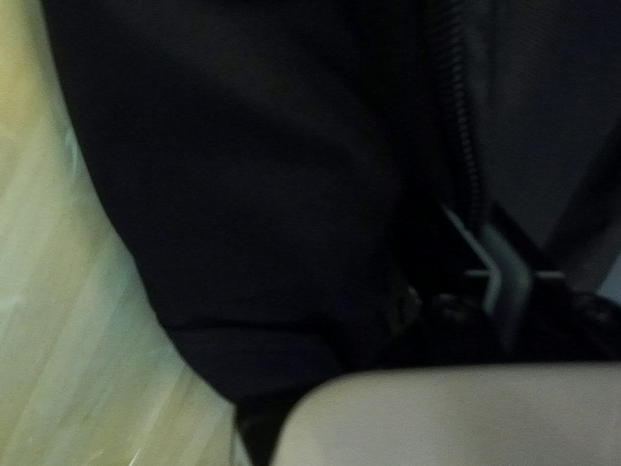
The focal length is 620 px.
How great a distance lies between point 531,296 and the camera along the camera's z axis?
5.43 inches

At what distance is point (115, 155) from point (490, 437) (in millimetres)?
133

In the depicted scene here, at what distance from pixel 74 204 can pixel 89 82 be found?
7.0cm

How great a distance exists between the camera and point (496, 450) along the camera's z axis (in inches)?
3.19

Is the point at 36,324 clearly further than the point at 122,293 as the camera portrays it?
No

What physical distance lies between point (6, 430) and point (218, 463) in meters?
0.259

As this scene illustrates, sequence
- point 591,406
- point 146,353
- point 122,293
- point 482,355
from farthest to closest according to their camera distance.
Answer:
point 146,353
point 122,293
point 482,355
point 591,406

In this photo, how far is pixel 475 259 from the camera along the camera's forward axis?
14.5 centimetres

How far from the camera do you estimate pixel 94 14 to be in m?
0.151

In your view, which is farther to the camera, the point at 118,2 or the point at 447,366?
the point at 118,2

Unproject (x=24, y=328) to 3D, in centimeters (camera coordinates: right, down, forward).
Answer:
(-11.2, 3.8, 23.0)

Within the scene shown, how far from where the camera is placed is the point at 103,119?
0.171 metres

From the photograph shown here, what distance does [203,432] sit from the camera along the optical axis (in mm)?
431

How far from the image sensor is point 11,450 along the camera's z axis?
0.860 ft

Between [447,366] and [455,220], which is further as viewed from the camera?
[455,220]

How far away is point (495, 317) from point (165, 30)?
0.340 ft

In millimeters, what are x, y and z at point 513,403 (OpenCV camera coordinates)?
(26, 23, 90)

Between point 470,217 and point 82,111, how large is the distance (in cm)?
10.7

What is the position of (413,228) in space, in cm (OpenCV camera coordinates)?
(2.4, -0.1, 16.1)

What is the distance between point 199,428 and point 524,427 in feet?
1.208

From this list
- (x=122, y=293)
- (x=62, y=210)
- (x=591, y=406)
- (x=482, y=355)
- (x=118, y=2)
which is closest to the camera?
(x=591, y=406)

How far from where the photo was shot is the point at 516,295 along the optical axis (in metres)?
0.140

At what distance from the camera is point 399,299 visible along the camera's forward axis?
0.498ft
